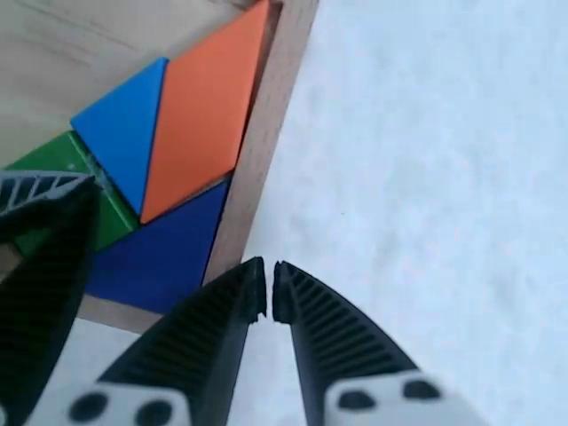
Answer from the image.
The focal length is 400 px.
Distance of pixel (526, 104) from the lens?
Approximately 12.8 centimetres
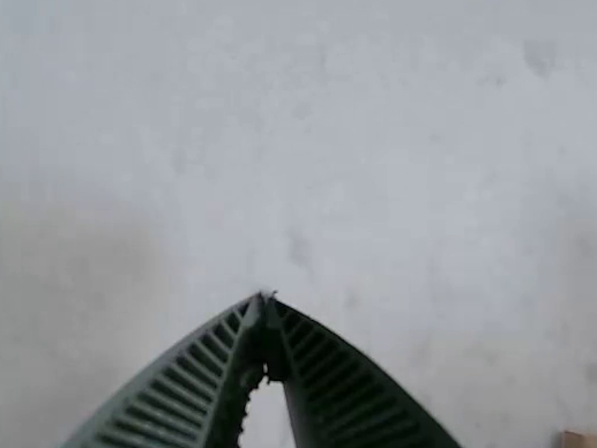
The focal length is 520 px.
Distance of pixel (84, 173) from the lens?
Approximately 15.1 centimetres
